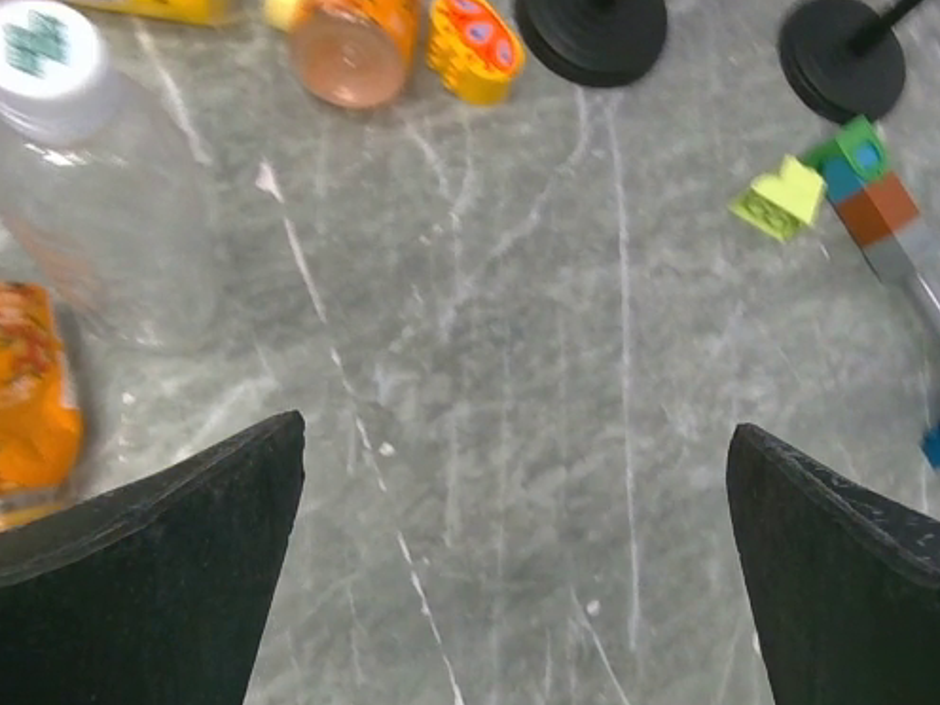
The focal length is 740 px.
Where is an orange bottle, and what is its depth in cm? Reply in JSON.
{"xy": [353, 25], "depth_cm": 36.7}
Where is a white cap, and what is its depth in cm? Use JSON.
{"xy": [38, 57], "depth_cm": 18.3}
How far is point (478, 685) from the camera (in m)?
0.380
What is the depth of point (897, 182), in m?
0.508
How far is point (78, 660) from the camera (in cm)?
7.8
